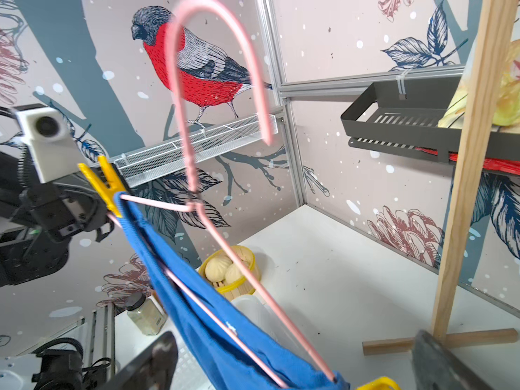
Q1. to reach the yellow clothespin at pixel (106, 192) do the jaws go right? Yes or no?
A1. No

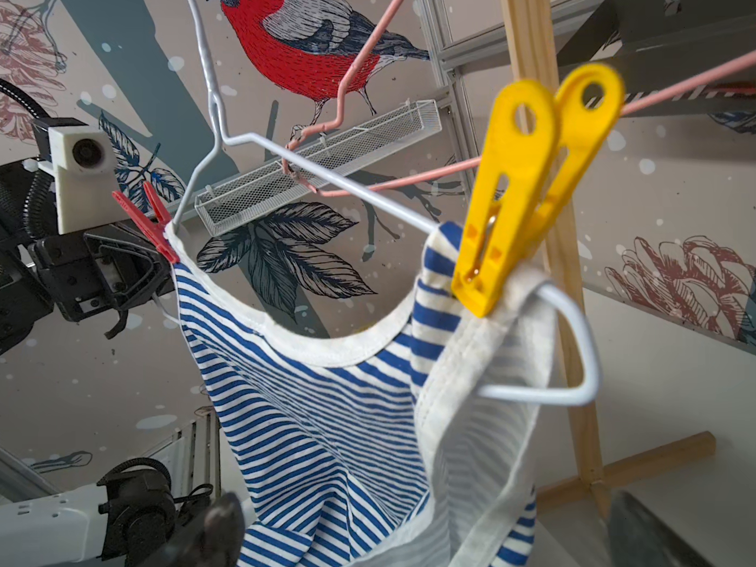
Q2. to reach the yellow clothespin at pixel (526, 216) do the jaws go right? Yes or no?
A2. Yes

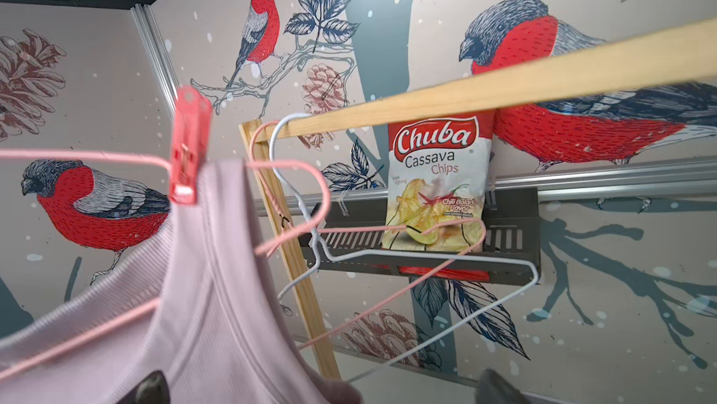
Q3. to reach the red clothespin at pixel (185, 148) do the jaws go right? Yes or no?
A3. No

